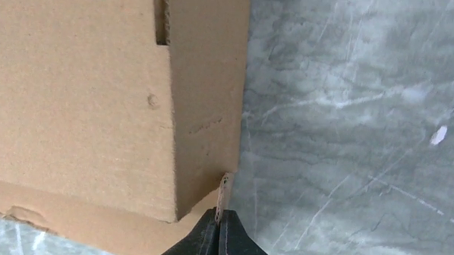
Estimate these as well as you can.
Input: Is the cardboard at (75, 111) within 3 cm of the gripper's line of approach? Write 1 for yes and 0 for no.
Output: 0
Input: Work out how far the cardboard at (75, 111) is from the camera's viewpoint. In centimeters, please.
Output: ~12 cm
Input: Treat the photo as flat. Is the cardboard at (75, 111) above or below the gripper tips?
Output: above
